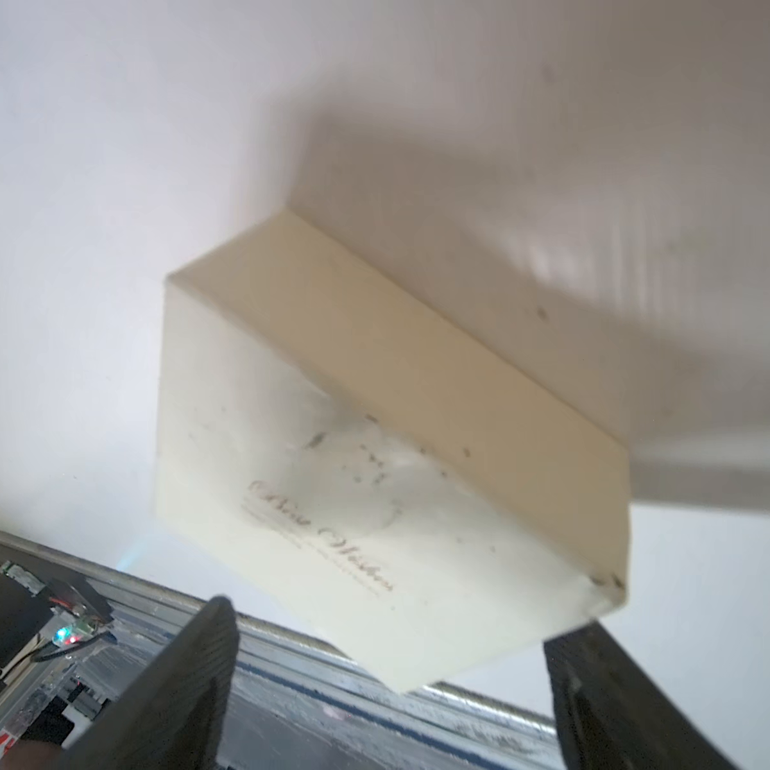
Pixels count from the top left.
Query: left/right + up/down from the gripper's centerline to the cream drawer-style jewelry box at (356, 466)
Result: 0.2 inches to the left, 1.6 inches up.
